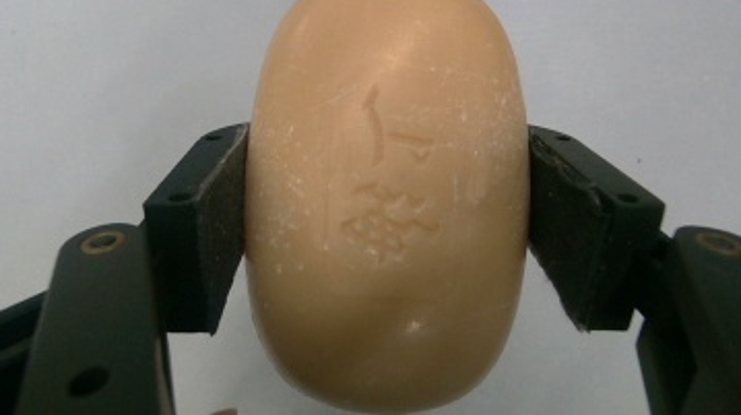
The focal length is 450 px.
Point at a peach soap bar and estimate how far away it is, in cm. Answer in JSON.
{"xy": [387, 168], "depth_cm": 7.6}
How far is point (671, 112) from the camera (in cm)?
17.1
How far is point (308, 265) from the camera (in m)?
0.077
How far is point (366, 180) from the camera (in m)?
0.076
